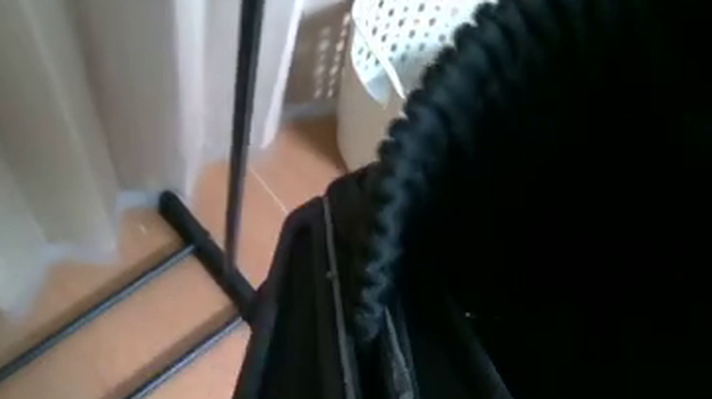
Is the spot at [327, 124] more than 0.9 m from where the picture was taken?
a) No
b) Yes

b

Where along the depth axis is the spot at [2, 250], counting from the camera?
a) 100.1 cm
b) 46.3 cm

a

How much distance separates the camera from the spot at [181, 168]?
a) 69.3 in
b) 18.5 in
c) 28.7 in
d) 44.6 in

d

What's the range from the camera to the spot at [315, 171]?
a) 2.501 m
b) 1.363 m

b

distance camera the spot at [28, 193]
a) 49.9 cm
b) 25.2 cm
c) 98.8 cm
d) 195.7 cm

c

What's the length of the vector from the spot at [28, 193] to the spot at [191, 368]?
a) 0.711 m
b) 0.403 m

b

